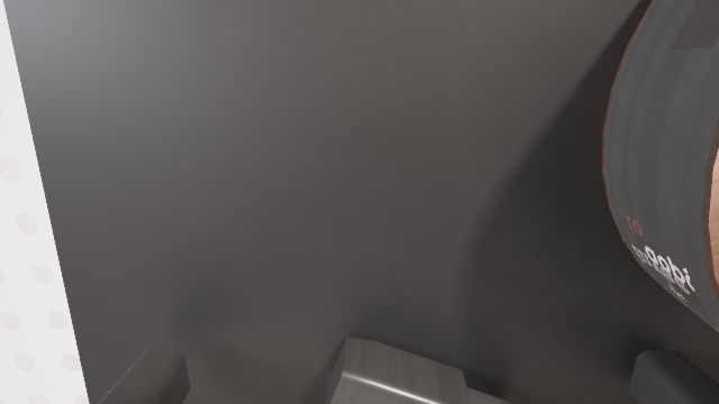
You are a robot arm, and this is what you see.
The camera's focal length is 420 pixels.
Question: Compute the distance between the fingertips and the spot at pixel (351,150).
Answer: 51 mm

Question: How far must the arm move sideways so the gripper is aligned with the spot at pixel (369,195)?
Answer: Left: 9 mm

Question: Please estimate how far the spot at pixel (237,260) lies ahead of the gripper tips along its pointing axis.
Answer: 8 mm

